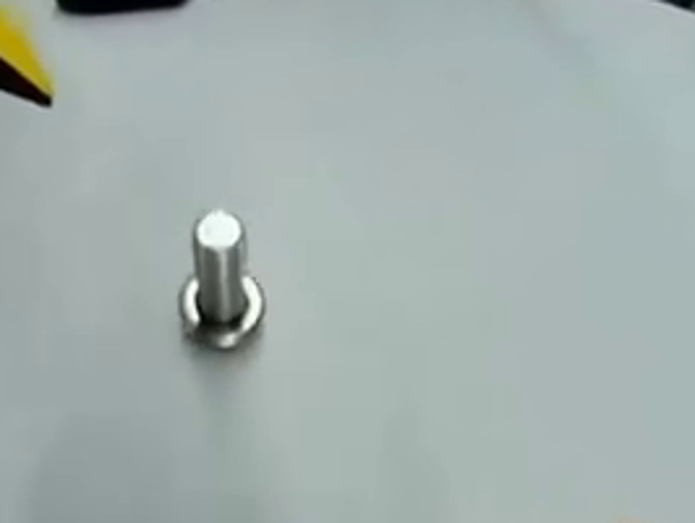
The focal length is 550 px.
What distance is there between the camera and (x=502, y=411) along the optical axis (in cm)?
23.9

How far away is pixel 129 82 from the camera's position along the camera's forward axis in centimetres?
32.0

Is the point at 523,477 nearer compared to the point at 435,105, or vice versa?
the point at 523,477

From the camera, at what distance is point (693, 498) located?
229 mm

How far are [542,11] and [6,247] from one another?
490 mm

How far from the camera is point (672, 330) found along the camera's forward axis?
286mm

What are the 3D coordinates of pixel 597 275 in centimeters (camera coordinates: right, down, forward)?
(14.3, 0.7, 29.6)

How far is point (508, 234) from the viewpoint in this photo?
299 mm

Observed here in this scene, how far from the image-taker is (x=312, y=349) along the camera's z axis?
23.9cm

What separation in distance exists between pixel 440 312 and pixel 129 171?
17.7cm

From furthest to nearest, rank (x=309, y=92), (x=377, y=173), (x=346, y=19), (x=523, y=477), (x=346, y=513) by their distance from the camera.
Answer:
(x=346, y=19), (x=309, y=92), (x=377, y=173), (x=523, y=477), (x=346, y=513)

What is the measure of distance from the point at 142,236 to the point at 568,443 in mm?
226

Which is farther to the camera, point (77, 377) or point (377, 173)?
point (377, 173)

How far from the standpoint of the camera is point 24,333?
21.6 centimetres

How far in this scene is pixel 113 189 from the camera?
269 millimetres

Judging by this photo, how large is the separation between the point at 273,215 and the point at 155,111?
10.5 centimetres

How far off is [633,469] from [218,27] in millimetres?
378

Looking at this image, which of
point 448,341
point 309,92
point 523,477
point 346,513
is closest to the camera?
point 346,513

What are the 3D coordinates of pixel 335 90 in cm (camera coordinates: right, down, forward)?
(-0.6, -10.9, 34.3)

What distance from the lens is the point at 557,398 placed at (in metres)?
0.247

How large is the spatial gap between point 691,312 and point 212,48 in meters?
0.354

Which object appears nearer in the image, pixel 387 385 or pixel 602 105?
pixel 387 385

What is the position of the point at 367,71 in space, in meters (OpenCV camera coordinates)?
(0.015, -0.128, 0.361)
